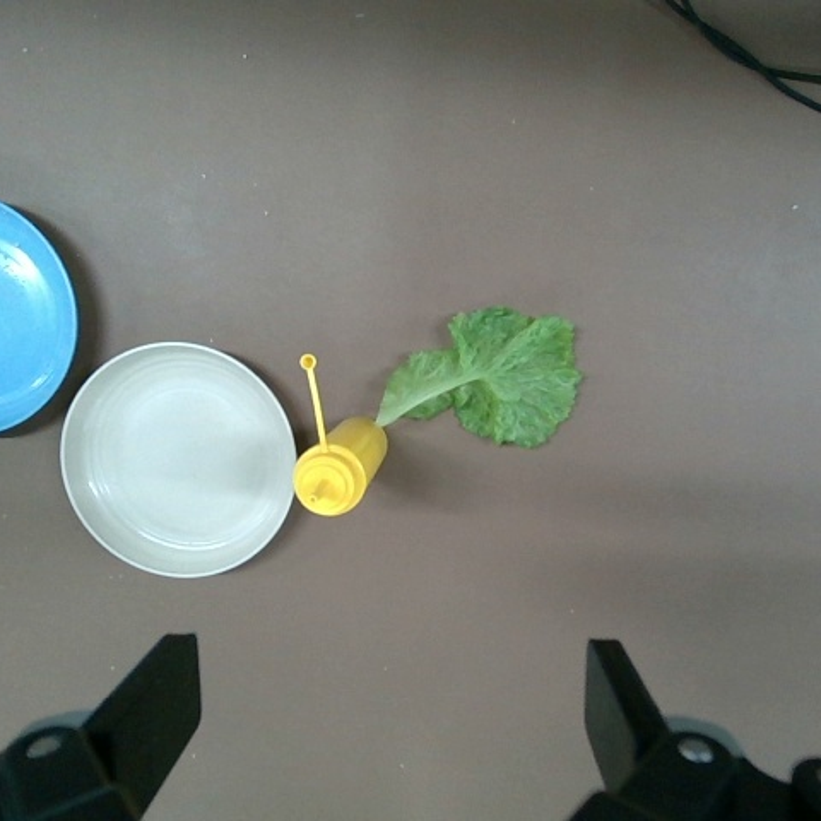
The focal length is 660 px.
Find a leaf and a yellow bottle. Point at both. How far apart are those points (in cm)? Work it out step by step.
Leaf: pixel (508, 377), depth ≈ 53.8 cm
Yellow bottle: pixel (332, 474), depth ≈ 41.7 cm
Gap in the image plane ≈ 14.0 cm
Depth gap = 53.8 − 41.7 = 12.1 cm
Total distance = √(gap in the image plane² + depth gap²) = √(14.0² + 12.1²) = 18.5 cm
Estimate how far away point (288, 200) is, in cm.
54.2
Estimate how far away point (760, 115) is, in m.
0.527
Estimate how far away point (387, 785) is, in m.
0.610
